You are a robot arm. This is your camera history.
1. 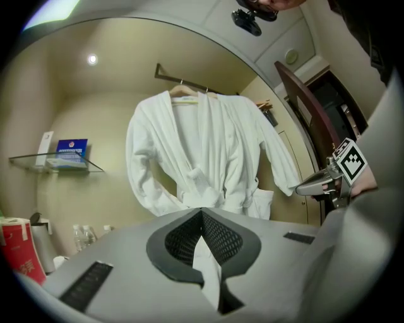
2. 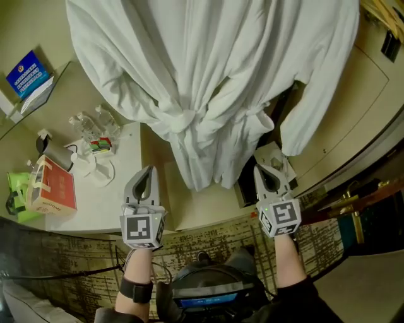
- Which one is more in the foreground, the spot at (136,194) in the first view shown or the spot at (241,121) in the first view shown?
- the spot at (136,194) in the first view shown
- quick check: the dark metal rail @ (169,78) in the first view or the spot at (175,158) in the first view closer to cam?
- the spot at (175,158) in the first view
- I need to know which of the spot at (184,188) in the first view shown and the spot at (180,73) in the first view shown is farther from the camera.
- the spot at (180,73) in the first view shown
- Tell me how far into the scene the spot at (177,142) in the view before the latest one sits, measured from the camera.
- about 30.7 cm
